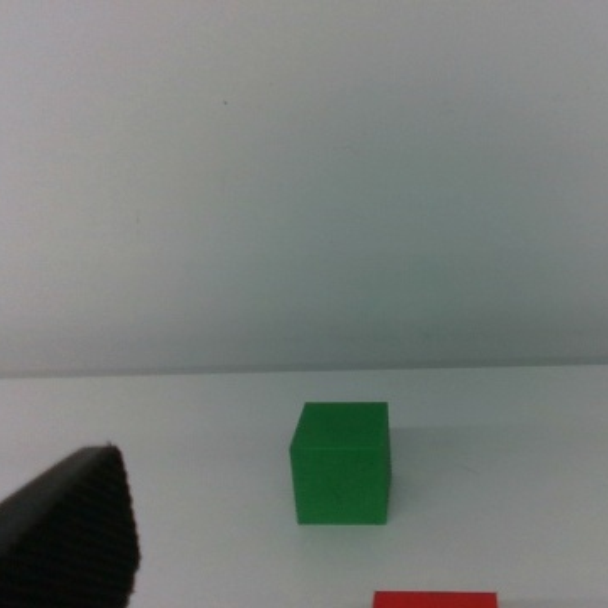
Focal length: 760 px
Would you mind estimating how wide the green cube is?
~5.5 cm.
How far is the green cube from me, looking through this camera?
~41.4 cm.
